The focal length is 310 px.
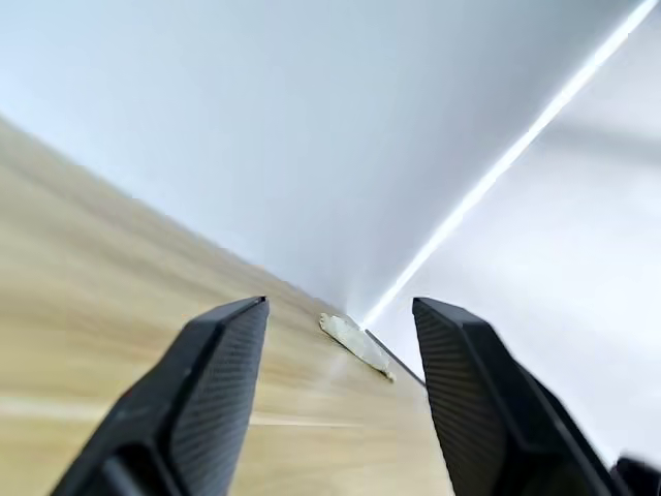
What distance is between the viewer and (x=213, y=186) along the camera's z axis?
2.014 feet

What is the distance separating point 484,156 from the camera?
903mm

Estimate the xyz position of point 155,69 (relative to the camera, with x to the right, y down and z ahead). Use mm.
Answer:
(-279, -311, 486)

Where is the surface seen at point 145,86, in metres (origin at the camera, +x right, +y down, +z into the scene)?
(-0.297, -0.288, 0.490)

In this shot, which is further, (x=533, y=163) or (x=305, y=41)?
(x=533, y=163)

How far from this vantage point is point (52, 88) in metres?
0.45

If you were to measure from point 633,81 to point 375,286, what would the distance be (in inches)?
35.99

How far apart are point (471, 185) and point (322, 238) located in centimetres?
49.2

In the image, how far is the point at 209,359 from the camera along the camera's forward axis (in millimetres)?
64

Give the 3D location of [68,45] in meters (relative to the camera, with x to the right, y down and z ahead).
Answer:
(-0.372, -0.314, 0.429)

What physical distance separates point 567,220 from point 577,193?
0.264ft

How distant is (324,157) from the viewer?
690mm

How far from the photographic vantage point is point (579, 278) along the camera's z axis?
77.1cm

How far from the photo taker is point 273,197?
686mm

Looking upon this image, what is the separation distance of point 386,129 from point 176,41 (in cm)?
43.9

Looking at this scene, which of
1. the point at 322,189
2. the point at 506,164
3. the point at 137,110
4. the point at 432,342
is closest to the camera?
the point at 432,342

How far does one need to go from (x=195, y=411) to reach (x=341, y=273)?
2.745 ft

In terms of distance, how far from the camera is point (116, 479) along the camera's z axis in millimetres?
46

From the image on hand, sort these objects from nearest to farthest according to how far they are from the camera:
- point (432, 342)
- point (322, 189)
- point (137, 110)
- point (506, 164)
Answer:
1. point (432, 342)
2. point (137, 110)
3. point (322, 189)
4. point (506, 164)

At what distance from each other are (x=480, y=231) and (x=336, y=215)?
1.482 feet

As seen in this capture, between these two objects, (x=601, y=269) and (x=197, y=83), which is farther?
(x=601, y=269)

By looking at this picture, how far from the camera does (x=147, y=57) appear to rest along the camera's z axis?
0.47 metres

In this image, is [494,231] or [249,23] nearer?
[249,23]
